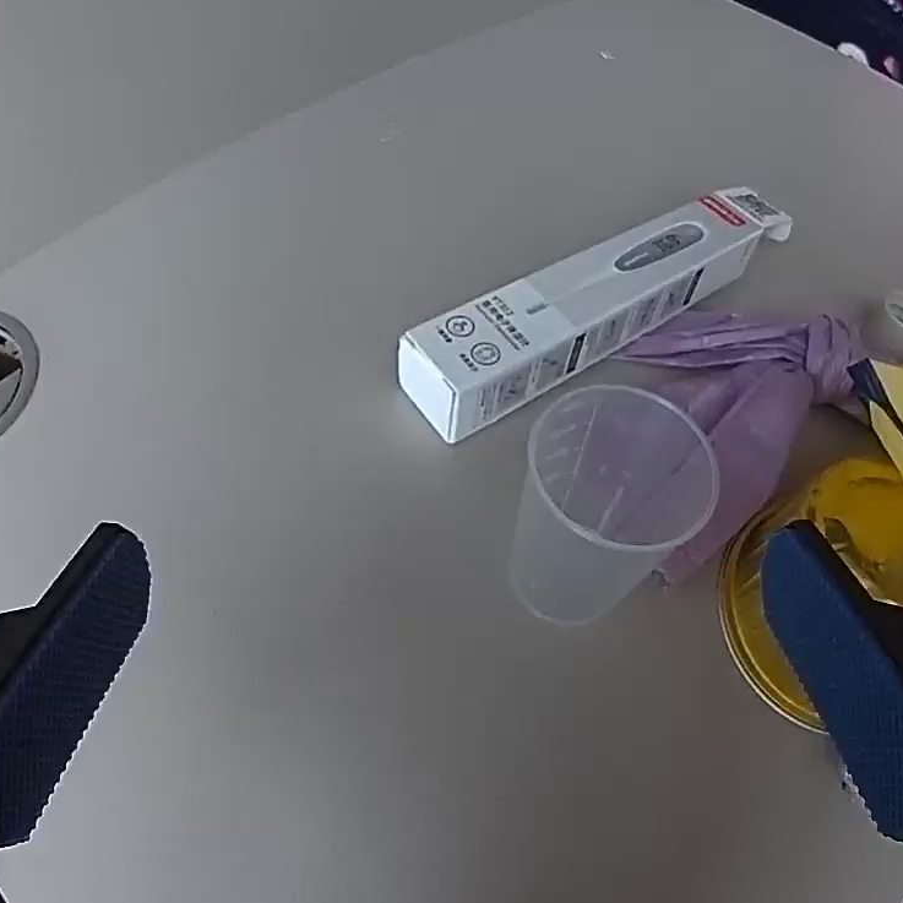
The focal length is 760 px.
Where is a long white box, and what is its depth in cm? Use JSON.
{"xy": [578, 324], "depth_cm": 22.4}
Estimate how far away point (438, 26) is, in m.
0.385
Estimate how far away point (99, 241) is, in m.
0.262
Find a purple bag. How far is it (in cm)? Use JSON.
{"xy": [724, 380], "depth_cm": 24.0}
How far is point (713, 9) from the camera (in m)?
0.520
